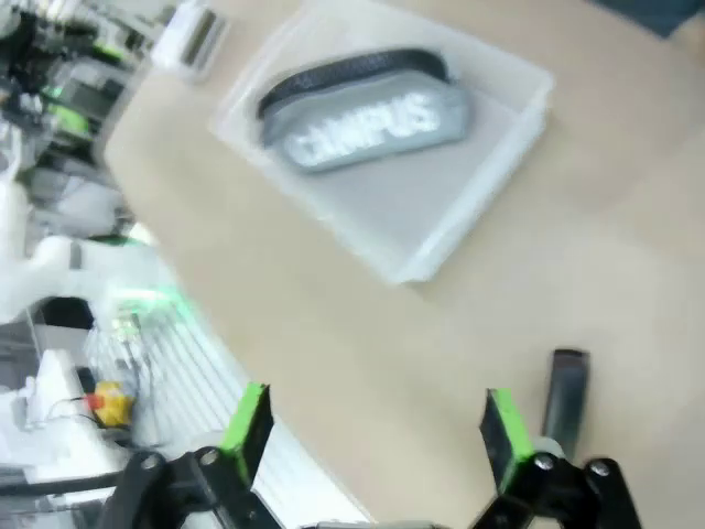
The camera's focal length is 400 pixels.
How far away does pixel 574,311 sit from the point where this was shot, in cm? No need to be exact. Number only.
30

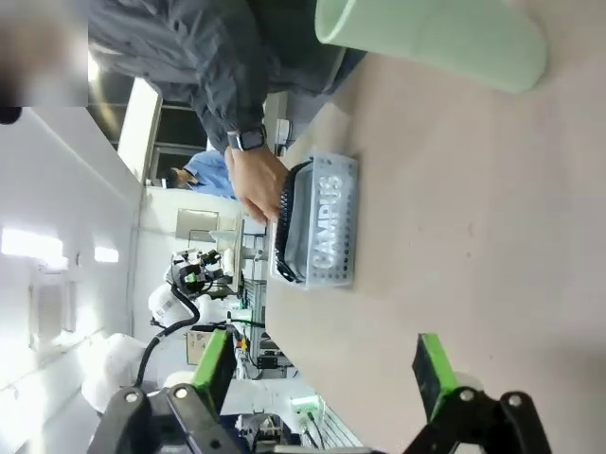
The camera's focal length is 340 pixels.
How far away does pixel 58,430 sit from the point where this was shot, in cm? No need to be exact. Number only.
217

